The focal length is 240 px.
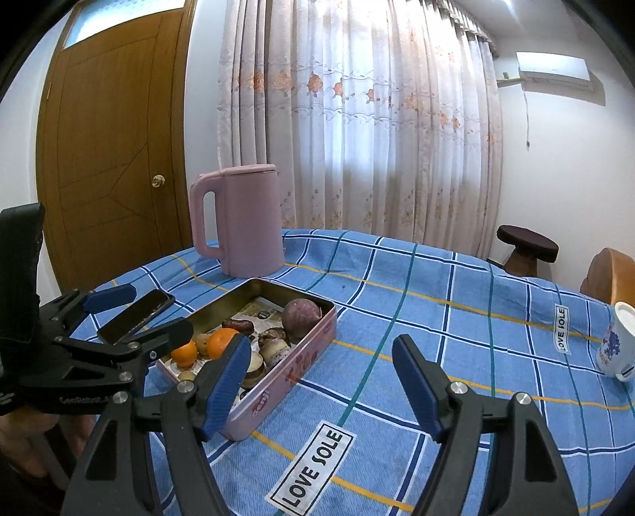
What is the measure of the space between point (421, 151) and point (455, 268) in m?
1.25

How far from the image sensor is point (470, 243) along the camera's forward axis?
1.85 metres

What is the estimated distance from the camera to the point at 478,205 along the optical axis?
173.5cm

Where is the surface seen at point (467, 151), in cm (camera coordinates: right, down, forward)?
(120.7, -99.2, 154.1)

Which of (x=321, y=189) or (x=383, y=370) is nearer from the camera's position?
(x=383, y=370)

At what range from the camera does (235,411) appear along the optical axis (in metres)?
0.16

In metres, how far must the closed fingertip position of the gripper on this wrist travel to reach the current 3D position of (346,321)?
0.22

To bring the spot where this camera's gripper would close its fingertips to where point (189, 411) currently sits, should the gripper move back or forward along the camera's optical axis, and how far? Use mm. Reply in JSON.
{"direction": "back", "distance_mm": 68}

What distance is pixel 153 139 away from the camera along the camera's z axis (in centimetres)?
76.0

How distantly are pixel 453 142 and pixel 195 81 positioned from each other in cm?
167.2

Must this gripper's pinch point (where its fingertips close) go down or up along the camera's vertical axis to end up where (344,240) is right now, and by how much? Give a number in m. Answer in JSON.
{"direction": "up", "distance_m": 0.104}

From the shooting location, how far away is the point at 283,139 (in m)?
0.95

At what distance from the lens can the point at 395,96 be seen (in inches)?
43.23

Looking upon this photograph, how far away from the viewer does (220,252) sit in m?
0.45

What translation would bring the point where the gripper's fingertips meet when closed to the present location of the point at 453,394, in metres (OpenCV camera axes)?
(0.045, 0.005, -0.062)

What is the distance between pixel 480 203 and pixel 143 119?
2436 mm

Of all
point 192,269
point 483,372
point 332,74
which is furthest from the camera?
point 332,74

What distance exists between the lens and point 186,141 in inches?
33.48

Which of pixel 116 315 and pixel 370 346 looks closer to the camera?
pixel 370 346

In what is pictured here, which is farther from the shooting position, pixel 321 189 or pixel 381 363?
pixel 321 189

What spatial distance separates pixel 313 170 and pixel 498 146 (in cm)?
194.6

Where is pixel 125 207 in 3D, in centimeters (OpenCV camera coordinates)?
(-84.9, -28.7, 78.1)

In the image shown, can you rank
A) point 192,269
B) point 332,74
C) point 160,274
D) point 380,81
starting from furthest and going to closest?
point 380,81, point 332,74, point 192,269, point 160,274

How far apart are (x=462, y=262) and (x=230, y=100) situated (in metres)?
0.99

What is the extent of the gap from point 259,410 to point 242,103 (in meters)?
1.06

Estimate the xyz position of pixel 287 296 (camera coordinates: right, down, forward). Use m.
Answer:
(-0.046, 0.034, 0.349)

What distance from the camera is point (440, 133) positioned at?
4.316 ft
